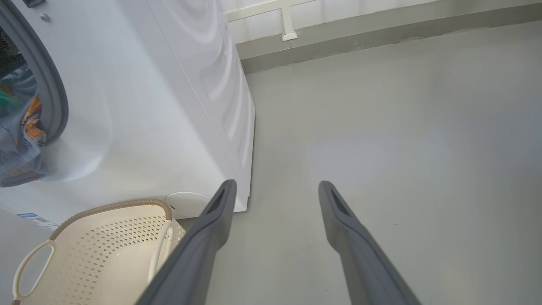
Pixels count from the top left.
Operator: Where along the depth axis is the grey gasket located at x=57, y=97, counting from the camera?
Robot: about 9.9 inches
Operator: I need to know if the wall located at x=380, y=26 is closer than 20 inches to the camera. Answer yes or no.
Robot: no
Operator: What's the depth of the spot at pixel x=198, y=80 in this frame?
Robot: about 11.6 inches
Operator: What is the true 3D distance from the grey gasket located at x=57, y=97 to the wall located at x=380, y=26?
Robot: about 36.7 inches
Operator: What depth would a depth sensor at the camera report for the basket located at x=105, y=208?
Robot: about 15.6 inches
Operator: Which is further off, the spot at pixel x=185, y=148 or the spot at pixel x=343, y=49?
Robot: the spot at pixel x=343, y=49
